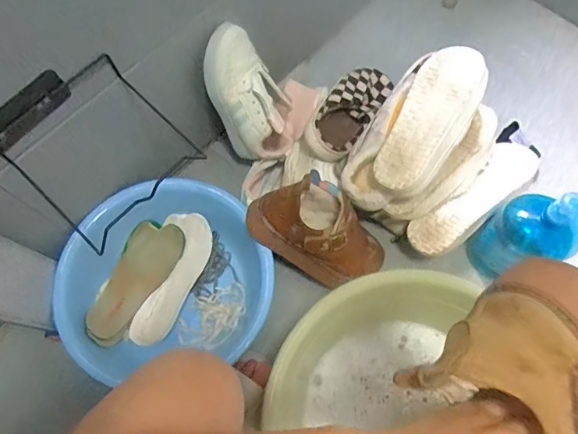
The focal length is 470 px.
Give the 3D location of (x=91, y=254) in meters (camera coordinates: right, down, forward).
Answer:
(-0.317, 0.060, 0.763)

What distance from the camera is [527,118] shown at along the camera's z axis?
3.003 ft

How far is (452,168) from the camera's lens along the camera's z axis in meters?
0.749

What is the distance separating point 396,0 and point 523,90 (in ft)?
1.078

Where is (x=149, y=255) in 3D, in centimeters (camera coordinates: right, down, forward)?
(-23.8, 6.6, 81.0)

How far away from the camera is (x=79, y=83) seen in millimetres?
590

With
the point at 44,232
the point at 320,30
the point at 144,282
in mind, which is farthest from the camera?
the point at 320,30

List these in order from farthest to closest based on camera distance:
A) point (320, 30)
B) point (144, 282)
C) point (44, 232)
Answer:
1. point (320, 30)
2. point (144, 282)
3. point (44, 232)

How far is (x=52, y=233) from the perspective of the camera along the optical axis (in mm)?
721

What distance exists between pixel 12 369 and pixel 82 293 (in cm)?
19.0

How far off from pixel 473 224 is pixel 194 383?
55.6 centimetres

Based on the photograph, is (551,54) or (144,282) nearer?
(144,282)

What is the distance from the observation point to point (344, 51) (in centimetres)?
99.0

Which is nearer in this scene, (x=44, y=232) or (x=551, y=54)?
(x=44, y=232)

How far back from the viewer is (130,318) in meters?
0.771

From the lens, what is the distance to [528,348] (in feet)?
0.867

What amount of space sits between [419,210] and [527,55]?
483 millimetres

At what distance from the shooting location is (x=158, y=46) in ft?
2.145

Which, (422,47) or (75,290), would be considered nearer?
(75,290)

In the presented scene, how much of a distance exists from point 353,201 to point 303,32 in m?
0.359

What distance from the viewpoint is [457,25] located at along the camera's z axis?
1018mm

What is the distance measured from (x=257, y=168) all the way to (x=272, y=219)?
6.05 inches

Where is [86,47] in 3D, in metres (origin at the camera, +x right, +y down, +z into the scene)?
(-0.266, -0.222, 0.623)
